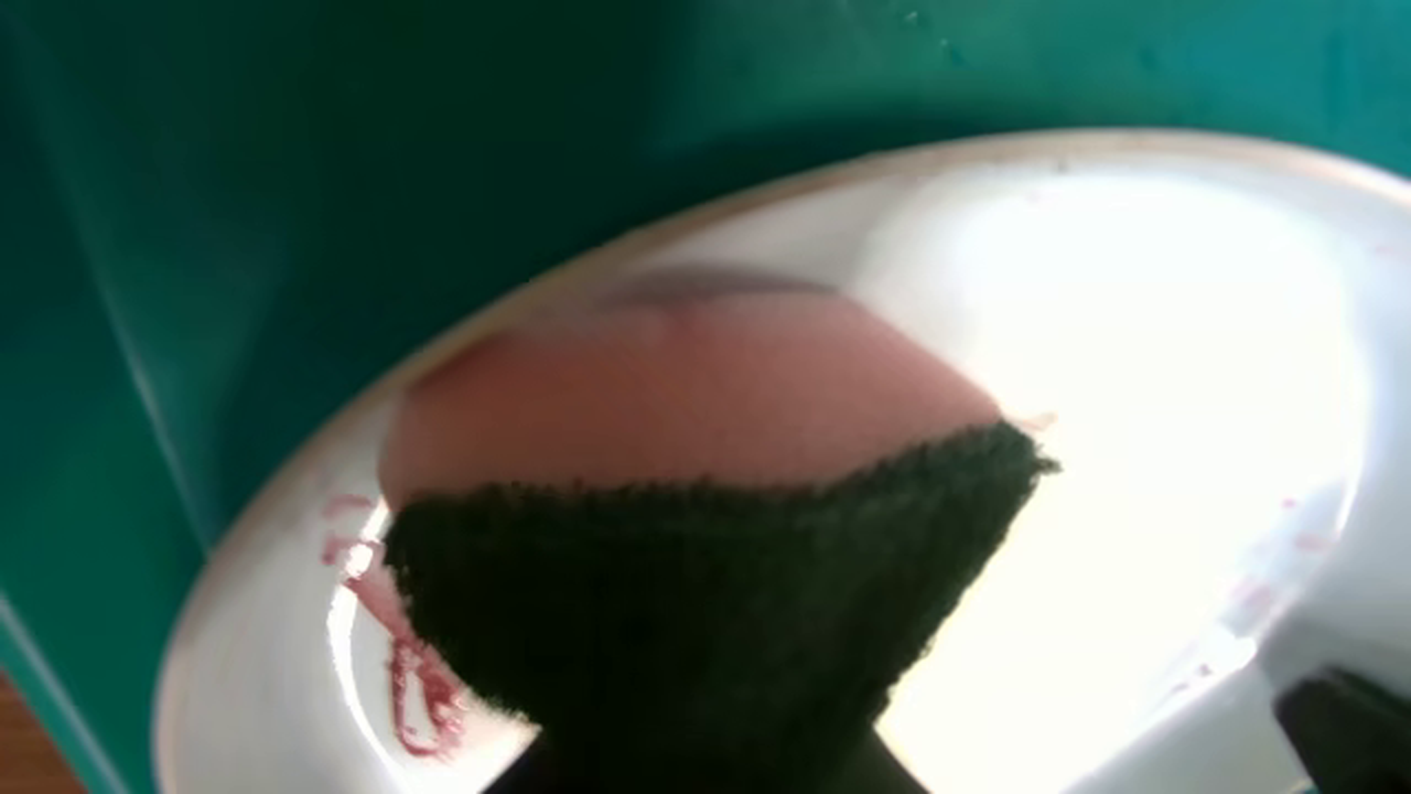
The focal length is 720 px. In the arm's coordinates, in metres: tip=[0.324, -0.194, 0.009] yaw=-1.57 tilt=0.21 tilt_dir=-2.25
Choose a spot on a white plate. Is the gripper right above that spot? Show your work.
White plate: pixel (1154, 276)
Spot straight below the gripper: (689, 590)
Error right in the image: about 0.055 m
Error up in the image: about 0.047 m
Image right, in the arm's axes = (cos(yaw), sin(yaw)) = (cos(-1.57), sin(-1.57)) = (0.001, -1.000)
Image up, in the arm's axes = (-sin(yaw), cos(yaw)) = (1.000, 0.001)
Move = error right * image right + error up * image up = 0.055 * (0.001, -1.000) + 0.047 * (1.000, 0.001) = (0.047, -0.055) m
New position = tip + move = (0.324, -0.194) + (0.047, -0.055) = (0.371, -0.249) m
Length of the move = sqrt(0.047^2 + (-0.055)^2) = 0.072 m
Lined up (within 0.02 m)? 0.072 >= 0.02, so no
